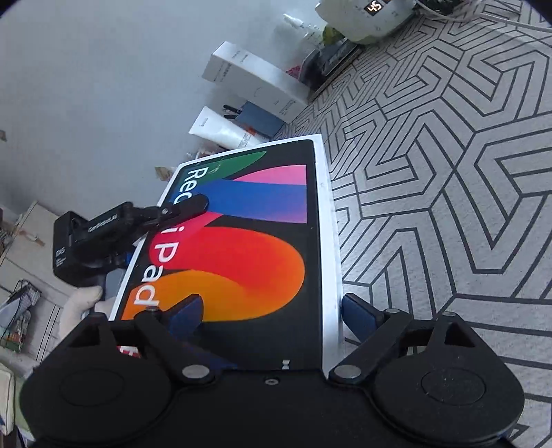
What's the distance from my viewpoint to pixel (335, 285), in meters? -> ~0.128 m
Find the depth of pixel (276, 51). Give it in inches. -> ~18.4 in
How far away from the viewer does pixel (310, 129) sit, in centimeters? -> ~39.8 cm
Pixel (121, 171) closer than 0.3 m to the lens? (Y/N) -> N
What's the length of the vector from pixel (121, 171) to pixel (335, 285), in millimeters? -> ~977 mm
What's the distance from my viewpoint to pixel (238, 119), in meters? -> ~0.557 m
